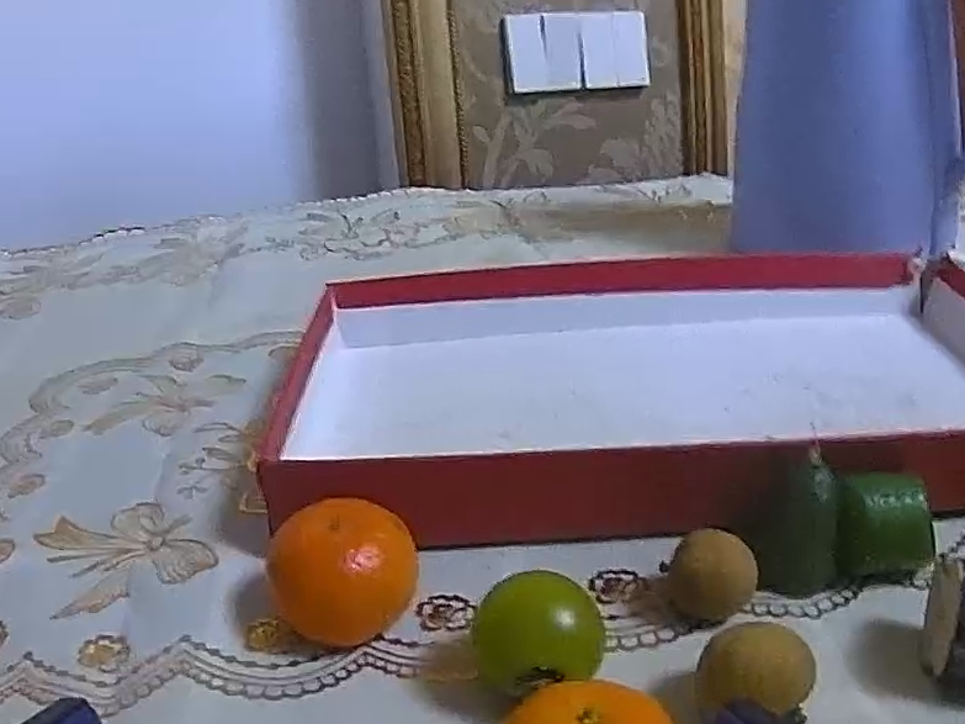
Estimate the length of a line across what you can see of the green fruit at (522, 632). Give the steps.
True size: about 3.3 cm
Opposite edges: (473, 644), (600, 614)
Size in the image = sqrt((600 - 473)^2 + (644 - 614)^2) = 130 px
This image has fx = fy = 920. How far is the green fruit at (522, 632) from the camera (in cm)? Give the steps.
Depth = focal length * true size / size in the image = 920 * 3.3 / 130 = 23.4 cm
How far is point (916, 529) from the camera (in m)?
0.25
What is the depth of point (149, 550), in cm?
31.1
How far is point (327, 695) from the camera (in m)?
0.24
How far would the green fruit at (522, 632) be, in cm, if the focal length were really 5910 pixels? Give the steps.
Depth = focal length * true size / size in the image = 5910 * 3.3 / 130 = 150.0 cm
